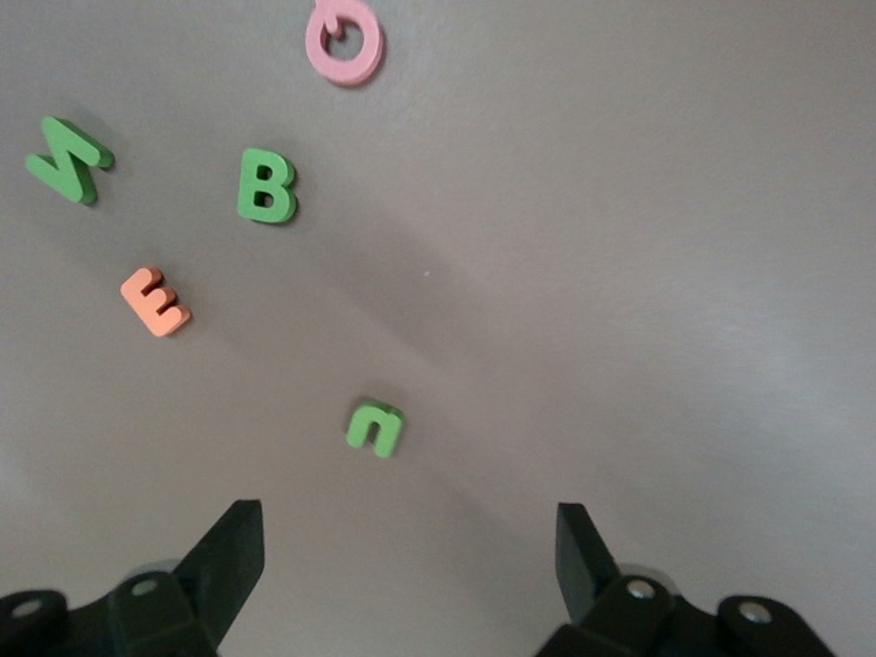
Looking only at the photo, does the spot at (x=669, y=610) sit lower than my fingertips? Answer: Yes.
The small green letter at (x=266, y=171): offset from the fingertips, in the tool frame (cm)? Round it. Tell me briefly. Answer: Move 7 cm left, 13 cm up and 9 cm forward.
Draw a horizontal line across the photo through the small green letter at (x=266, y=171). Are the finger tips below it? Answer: Yes.
